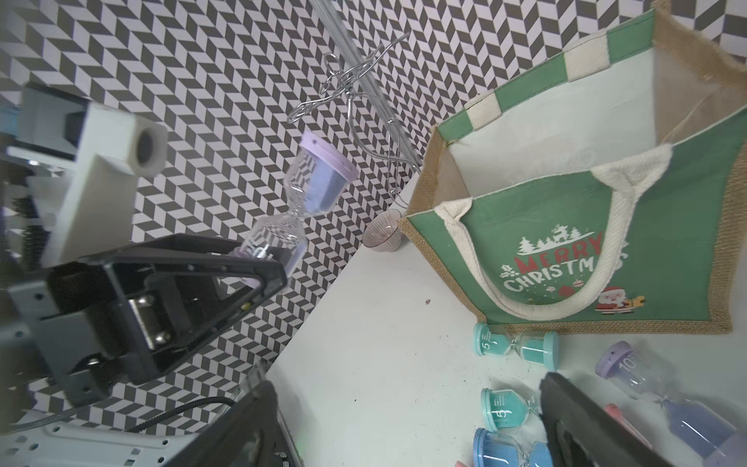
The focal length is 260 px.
wrist view, how much up or down to line the jaws with the purple hourglass?
a. 5 inches down b. 5 inches up
Answer: a
right shift needed to reach the canvas bag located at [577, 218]?
a. No b. Yes
Answer: b
Tell me whether the jaws would still fall short of the purple hourglass once pushed 5.9 inches along their axis.
a. No b. Yes
Answer: a
Need the left-right offset of the purple hourglass wrt the fingertips.
a. 10 inches to the left b. 10 inches to the right
Answer: b
